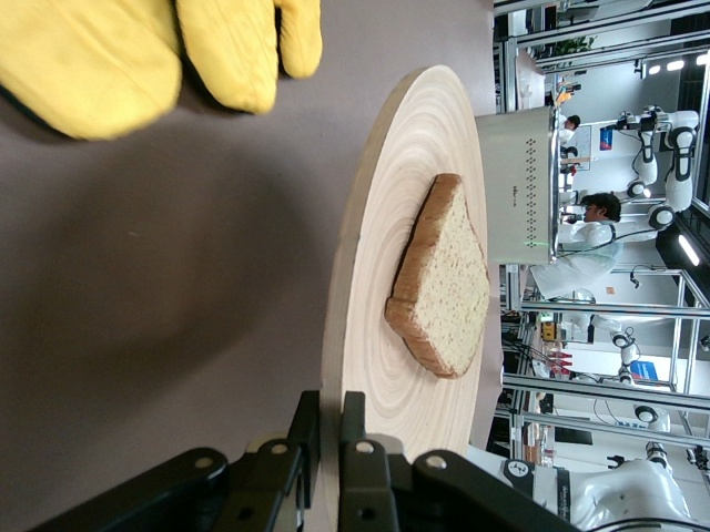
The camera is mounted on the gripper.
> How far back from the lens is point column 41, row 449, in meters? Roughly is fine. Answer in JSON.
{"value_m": 0.17}
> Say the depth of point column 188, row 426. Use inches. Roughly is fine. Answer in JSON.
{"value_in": 9}
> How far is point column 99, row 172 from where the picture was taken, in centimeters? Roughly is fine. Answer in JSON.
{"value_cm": 19}
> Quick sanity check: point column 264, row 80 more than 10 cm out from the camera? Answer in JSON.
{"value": true}
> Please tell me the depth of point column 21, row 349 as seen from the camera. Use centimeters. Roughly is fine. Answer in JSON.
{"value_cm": 17}
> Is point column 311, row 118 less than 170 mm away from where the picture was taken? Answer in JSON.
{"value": false}
